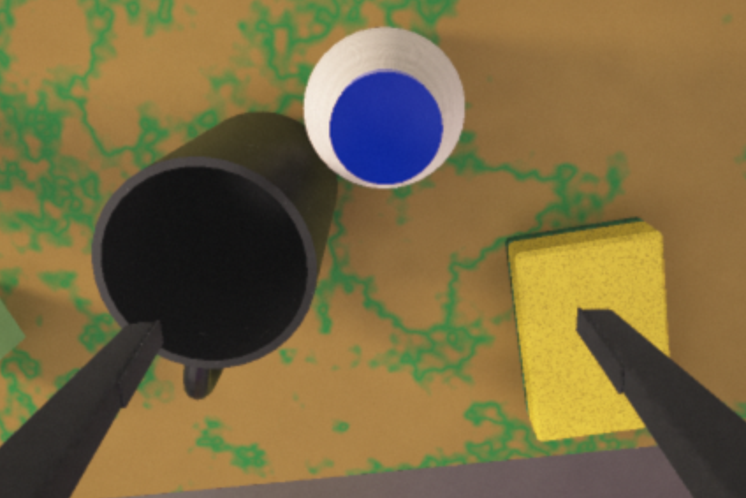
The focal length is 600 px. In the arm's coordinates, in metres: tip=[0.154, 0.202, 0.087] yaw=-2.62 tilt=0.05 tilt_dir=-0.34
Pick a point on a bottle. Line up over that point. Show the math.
Bottle: at (384, 108)
Spot straight below the gripper: (372, 169)
Gap right in the image ≈ 0.005 m
Gap up in the image ≈ 0.045 m
Image right, in the arm's axes = (cos(yaw), sin(yaw)) = (cos(-2.62), sin(-2.62)) = (-0.867, -0.498)
Image up, in the arm's axes = (-sin(yaw), cos(yaw)) = (0.498, -0.867)
Move = gap right × image right + gap up × image up = 0.005 × (-0.867, -0.498) + 0.045 × (0.498, -0.867) = (0.018, -0.042) m
Target = tip + move = (0.154, 0.202) + (0.018, -0.042) = (0.172, 0.160) m
Length of the move = √(0.018² + (-0.042)²) = 0.046 m
Lined up already (within 0.02 m)? 0.046 ≥ 0.02, so no
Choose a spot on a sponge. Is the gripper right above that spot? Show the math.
Sponge: at (548, 317)
Spot straight below the gripper: (372, 169)
Gap right in the image ≈ 0.080 m
Gap up in the image ≈ -0.068 m
Image right, in the arm's axes = (cos(yaw), sin(yaw)) = (cos(-2.62), sin(-2.62)) = (-0.867, -0.498)
Image up, in the arm's axes = (-sin(yaw), cos(yaw)) = (0.498, -0.867)
Move = gap right × image right + gap up × image up = 0.080 × (-0.867, -0.498) + (-0.068) × (0.498, -0.867) = (-0.103, 0.019) m
Target = tip + move = (0.154, 0.202) + (-0.103, 0.019) = (0.051, 0.221) m
Length of the move = √((-0.103)² + 0.019²) = 0.105 m
Lined up (within 0.02 m)? 0.105 ≥ 0.02, so no
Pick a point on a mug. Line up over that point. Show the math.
Mug: at (219, 243)
Spot straight below the gripper: (372, 169)
Gap right in the image ≈ -0.075 m
Gap up in the image ≈ -0.032 m
Image right, in the arm's axes = (cos(yaw), sin(yaw)) = (cos(-2.62), sin(-2.62)) = (-0.867, -0.498)
Image up, in the arm's axes = (-sin(yaw), cos(yaw)) = (0.498, -0.867)
Move = gap right × image right + gap up × image up = -0.075 × (-0.867, -0.498) + (-0.032) × (0.498, -0.867) = (0.049, 0.065) m
Target = tip + move = (0.154, 0.202) + (0.049, 0.065) = (0.203, 0.267) m
Length of the move = √(0.049² + 0.065²) = 0.081 m
Lined up already (within 0.02 m)? 0.081 ≥ 0.02, so no
